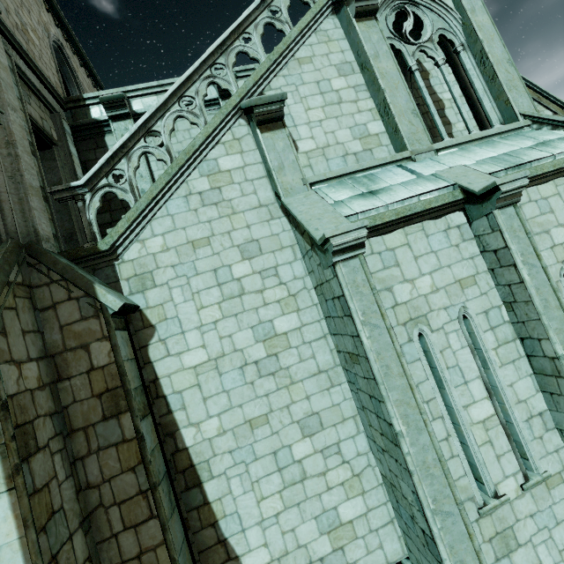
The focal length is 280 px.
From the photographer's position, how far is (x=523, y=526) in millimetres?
4652

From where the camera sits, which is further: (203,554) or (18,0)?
(18,0)

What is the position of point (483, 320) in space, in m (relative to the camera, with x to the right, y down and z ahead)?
(3.70, 0.70, 5.18)

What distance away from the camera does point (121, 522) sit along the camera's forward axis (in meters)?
4.16

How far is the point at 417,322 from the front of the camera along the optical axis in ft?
16.4

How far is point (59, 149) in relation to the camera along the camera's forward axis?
24.0 feet

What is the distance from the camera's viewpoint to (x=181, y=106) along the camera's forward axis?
20.0ft

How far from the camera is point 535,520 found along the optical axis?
470 centimetres

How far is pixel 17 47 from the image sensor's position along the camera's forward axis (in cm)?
631

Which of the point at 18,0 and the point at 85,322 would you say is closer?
the point at 85,322

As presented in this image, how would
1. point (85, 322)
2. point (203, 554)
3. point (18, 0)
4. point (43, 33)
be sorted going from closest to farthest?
point (85, 322), point (203, 554), point (18, 0), point (43, 33)

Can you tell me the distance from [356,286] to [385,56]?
5946 mm

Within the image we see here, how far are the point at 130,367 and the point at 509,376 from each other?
6.69 m

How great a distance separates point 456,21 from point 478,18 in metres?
0.52

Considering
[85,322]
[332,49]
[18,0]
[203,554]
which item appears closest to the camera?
[85,322]

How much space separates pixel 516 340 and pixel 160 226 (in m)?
7.13

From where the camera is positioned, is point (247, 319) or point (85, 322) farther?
point (247, 319)

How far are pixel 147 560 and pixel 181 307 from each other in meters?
3.81

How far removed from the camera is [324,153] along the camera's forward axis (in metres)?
6.45

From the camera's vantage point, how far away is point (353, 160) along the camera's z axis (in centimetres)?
652

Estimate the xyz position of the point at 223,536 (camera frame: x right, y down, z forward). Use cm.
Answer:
(-102, 444, 492)

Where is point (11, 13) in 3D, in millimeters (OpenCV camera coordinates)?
(-7008, -6940, 7293)

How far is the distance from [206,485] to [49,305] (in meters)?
4.05
